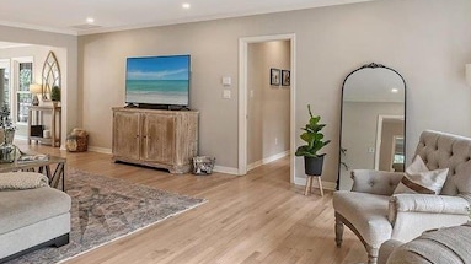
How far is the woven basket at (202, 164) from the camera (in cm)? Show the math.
Edge pixels: (192, 163), (215, 163)
True span ≈ 35.1 cm
Span in pixels = 215 - 192 = 23 px
Focal length ≈ 370 px
Depth = focal length × true span / span in pixels = 370 × 35.1 / 23 = 564.7 cm
